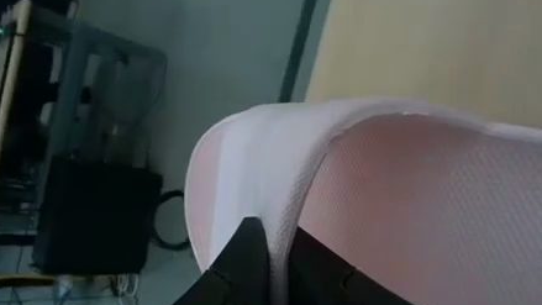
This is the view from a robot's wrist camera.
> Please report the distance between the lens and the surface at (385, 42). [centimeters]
37.2 centimeters
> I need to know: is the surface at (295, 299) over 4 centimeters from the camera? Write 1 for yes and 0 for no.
1
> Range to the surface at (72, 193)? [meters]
1.838 meters
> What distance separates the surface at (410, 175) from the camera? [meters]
0.154 meters
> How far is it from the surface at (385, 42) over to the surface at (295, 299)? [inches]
13.1 inches
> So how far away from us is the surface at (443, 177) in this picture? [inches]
6.0 inches
